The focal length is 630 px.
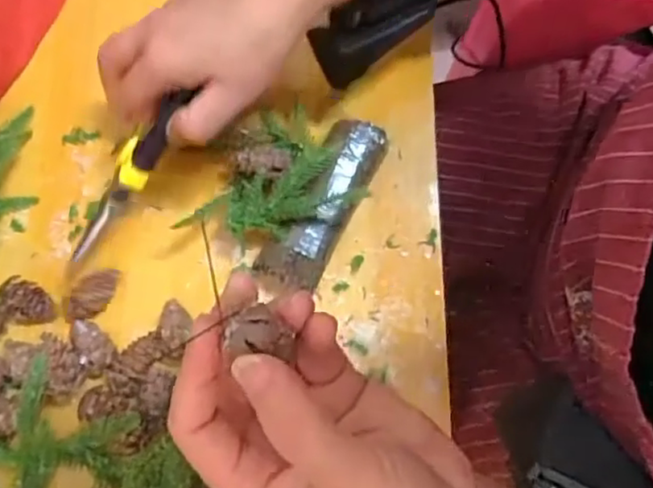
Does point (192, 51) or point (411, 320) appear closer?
point (192, 51)

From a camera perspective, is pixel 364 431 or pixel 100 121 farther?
pixel 100 121

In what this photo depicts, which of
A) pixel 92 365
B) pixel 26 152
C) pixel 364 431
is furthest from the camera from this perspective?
pixel 26 152

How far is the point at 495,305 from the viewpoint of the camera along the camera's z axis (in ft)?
1.517

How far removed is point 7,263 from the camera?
0.398 m

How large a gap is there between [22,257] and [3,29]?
5.52 inches

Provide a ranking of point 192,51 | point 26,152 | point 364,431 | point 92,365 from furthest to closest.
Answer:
point 26,152
point 92,365
point 192,51
point 364,431

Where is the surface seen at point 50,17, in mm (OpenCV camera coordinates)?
(-184, -152, 414)

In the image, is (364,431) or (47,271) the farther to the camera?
(47,271)

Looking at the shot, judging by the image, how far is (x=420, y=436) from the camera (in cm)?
24.7

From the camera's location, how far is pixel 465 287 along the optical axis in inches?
18.33

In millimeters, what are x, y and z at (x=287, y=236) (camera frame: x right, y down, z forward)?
(-22, -5, 372)

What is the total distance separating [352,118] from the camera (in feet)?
1.325

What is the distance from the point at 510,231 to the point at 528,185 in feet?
0.115

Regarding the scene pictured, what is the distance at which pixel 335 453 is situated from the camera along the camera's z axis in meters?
0.204

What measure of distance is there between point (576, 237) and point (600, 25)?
9.37 inches

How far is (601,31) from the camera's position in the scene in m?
0.468

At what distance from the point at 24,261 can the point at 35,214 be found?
0.031 meters

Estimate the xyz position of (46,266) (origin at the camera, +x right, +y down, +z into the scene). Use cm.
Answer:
(-17.4, 1.4, 39.4)

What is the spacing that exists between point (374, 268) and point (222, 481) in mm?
195

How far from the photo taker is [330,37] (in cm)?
34.5

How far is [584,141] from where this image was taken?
44.4 centimetres

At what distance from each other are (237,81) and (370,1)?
0.084m
